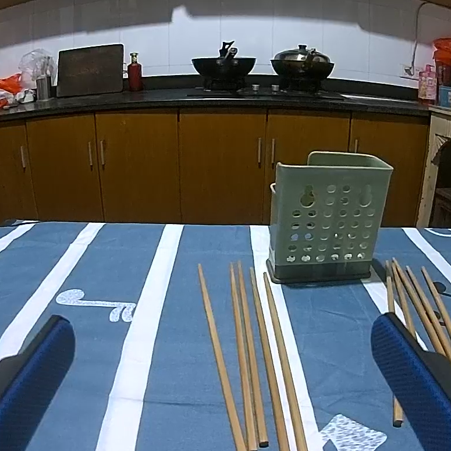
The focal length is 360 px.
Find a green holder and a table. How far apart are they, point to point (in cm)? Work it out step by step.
Green holder: pixel (323, 219), depth ~ 38.1 cm
Table: pixel (121, 283), depth ~ 40.4 cm
Gap across the image ~ 24.1 cm
Depth gap = 40.4 - 38.1 = 2.3 cm
Distance = sqrt(gap across the image**2 + depth gap**2) = sqrt(24.1**2 + 2.3**2) = 24.2 cm
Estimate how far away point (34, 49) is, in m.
1.82
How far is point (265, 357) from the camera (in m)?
0.29
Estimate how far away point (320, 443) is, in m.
0.21
